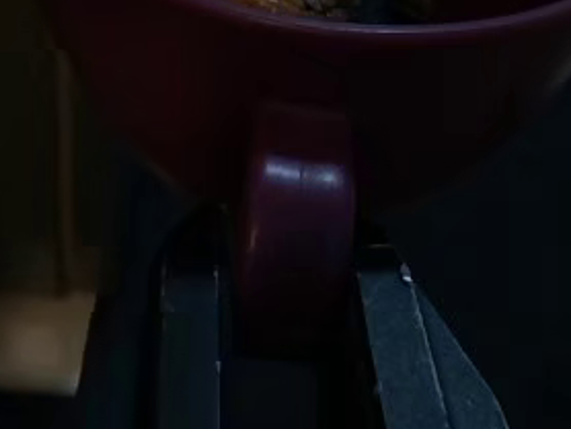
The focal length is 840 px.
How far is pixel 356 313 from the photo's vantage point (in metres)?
0.084

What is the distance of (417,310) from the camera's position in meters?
0.083

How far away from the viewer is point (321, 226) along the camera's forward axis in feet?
0.279

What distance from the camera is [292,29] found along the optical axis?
0.086 m

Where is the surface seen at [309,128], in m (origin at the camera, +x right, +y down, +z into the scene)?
(0.002, -0.010, 0.092)

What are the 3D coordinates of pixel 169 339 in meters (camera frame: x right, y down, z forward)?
(-0.011, 0.011, 0.078)

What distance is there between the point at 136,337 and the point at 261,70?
32 mm

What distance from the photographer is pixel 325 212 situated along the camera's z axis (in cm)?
8.5

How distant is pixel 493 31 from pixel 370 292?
0.031m

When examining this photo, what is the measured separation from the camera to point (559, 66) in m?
0.105

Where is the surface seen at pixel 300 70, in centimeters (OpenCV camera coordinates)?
(0.2, -1.6, 9.0)

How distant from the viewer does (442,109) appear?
0.099m

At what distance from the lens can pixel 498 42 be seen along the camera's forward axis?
92 millimetres

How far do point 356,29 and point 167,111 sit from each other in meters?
0.029

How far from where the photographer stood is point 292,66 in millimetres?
90

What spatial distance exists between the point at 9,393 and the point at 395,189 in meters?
0.854
